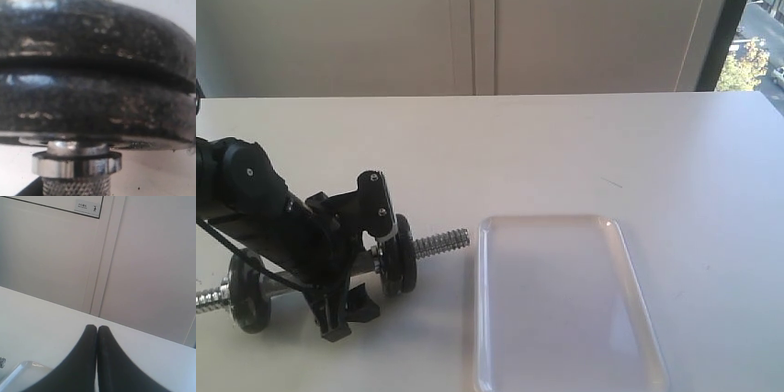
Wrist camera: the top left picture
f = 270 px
In the image from the wrist camera, what shift lines the gripper up on the black plate near column 75, row 38?
0.5 inches left and 2.7 inches up
Tell me the distance from the viewpoint to the black plate near column 75, row 38.
2.3 inches
